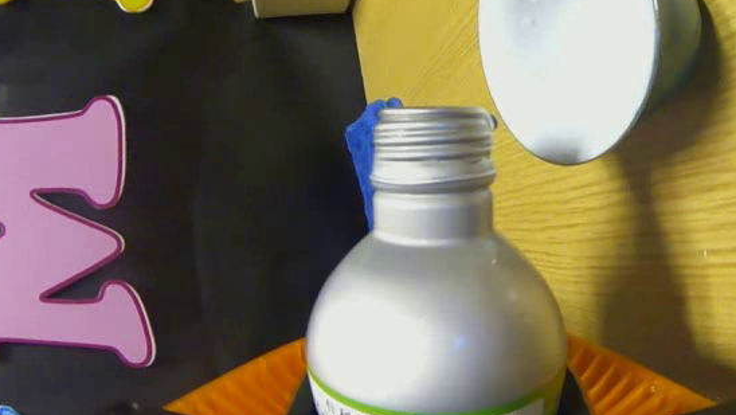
The estimated depth of the spot at pixel x=302, y=390 from the camera is 11.0 cm.
The estimated depth of the spot at pixel x=208, y=278 from the camera is 42.1 cm.
The estimated depth of the spot at pixel x=460, y=380 from the camera is 8.1 cm.
The estimated depth of the spot at pixel x=537, y=277 from the camera is 9.8 cm.
The estimated depth of the spot at pixel x=164, y=289 from the camera is 40.1 cm.
The estimated depth of the spot at pixel x=543, y=298 from the camera is 9.3 cm.
The estimated depth of the spot at pixel x=251, y=179 from the camera is 46.0 cm.
The distance separating the spot at pixel x=543, y=298 and the spot at pixel x=251, y=179 is roughly 40.8 cm.
